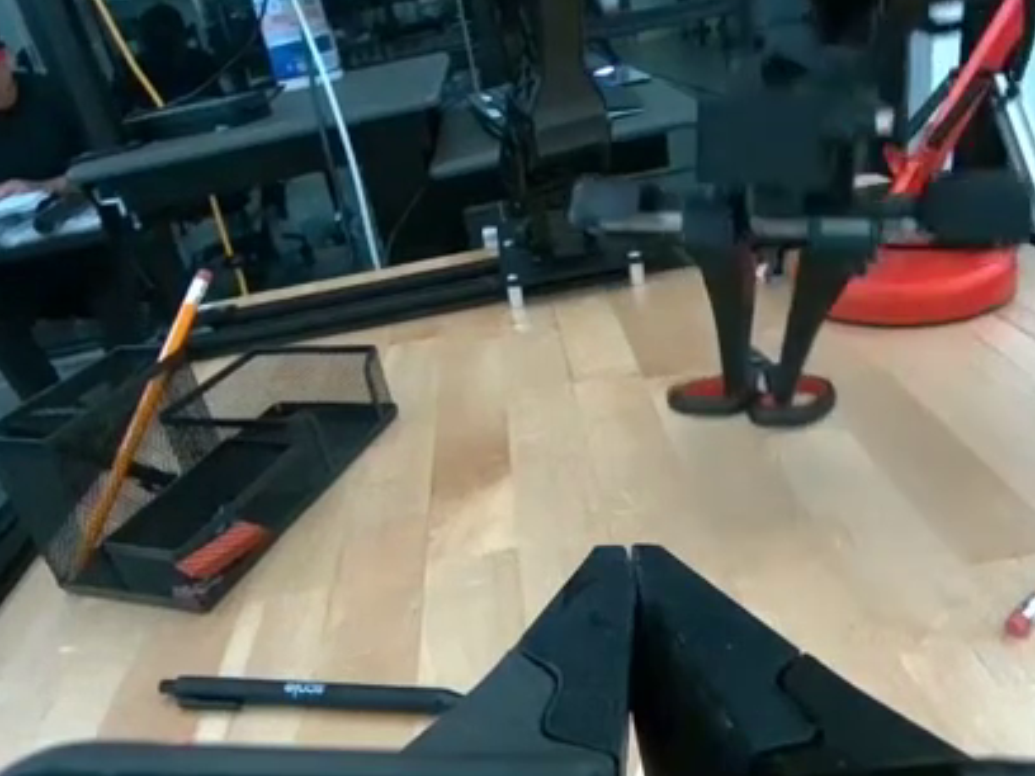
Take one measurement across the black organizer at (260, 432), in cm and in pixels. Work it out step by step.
Real size ≈ 22.2 cm
Opposite edges: (41, 549), (376, 358)
Size in the image = √((376 - 41)² + (549 - 358)²) = 386 px
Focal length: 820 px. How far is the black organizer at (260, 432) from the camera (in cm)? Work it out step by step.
Depth = focal length × real size / size in the image = 820 × 22.2 / 386 = 47.2 cm
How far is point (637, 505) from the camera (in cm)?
42.3
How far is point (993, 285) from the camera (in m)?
0.538
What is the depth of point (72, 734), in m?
0.350
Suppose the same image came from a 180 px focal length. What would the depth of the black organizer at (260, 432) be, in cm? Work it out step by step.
Depth = focal length × real size / size in the image = 180 × 22.2 / 386 = 10.4 cm
